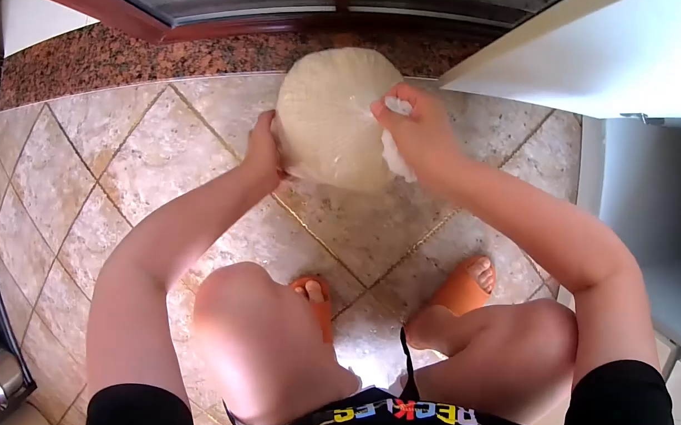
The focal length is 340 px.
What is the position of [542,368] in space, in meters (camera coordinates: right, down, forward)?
(0.182, 0.145, 0.248)

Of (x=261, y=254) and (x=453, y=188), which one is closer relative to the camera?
(x=453, y=188)

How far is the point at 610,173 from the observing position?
1.638ft

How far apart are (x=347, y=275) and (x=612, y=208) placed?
0.56 m

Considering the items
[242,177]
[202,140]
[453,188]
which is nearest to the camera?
[453,188]

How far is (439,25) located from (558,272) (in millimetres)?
495

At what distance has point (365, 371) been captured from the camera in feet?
2.44

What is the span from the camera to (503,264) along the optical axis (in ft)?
2.24

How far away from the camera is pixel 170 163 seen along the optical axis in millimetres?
651

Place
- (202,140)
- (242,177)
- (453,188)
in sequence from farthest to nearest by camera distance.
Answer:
1. (202,140)
2. (242,177)
3. (453,188)

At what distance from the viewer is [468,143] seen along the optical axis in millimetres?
630

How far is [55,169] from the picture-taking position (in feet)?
2.13

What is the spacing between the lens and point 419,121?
312 millimetres

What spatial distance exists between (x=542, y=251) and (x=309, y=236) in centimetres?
46.0

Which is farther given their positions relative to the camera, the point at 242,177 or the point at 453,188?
the point at 242,177

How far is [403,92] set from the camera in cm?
33.8

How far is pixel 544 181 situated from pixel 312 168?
52.9 cm

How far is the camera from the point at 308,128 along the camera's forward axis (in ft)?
1.29

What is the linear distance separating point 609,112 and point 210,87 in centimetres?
72.9

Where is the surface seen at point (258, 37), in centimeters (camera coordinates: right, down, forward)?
(-15.9, -33.6, 58.4)

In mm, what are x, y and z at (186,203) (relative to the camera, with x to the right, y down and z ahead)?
(-167, -8, 343)

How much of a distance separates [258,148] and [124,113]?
44.5 cm
